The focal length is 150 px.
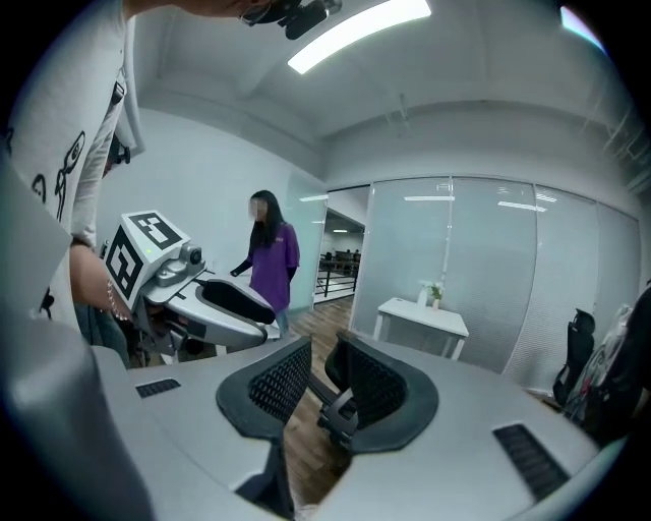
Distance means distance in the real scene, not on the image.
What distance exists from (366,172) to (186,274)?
2.494 m

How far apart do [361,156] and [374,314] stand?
7.947 ft

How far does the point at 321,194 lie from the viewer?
2.521 meters

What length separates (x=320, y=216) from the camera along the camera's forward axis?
2.578 m

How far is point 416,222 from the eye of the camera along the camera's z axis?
1704 mm

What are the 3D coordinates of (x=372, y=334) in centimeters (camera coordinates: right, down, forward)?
(64.4, 106.8, 197.8)

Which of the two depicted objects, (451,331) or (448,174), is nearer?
(451,331)

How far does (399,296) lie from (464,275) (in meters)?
0.802

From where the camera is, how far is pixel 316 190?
2.434 meters

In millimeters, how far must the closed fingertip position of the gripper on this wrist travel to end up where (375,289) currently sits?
2041

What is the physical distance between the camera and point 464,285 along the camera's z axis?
1.332 meters

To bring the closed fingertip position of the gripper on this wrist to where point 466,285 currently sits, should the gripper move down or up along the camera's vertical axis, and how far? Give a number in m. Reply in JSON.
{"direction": "down", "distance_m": 0.244}

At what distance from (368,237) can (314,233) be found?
91.7 centimetres

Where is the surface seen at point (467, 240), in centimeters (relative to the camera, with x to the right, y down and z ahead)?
(154.3, -19.2, 133.5)

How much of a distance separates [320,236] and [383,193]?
4.067 ft

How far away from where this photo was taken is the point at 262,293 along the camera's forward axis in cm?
110.1

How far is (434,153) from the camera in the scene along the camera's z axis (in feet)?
4.966

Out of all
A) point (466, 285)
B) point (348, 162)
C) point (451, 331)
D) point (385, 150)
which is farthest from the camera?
point (348, 162)

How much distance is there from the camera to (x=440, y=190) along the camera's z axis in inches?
59.46

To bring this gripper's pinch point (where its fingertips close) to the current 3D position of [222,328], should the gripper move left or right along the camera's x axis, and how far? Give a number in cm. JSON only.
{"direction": "left", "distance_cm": 9.2}

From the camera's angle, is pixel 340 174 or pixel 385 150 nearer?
pixel 385 150

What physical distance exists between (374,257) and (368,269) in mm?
177

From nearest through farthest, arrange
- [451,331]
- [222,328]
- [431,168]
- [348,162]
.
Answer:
[222,328], [451,331], [431,168], [348,162]

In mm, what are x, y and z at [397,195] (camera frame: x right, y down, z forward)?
(934, -827, 1855)

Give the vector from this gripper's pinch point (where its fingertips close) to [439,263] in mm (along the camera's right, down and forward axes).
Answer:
(1295, 3, 1415)

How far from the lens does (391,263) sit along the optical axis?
1891mm
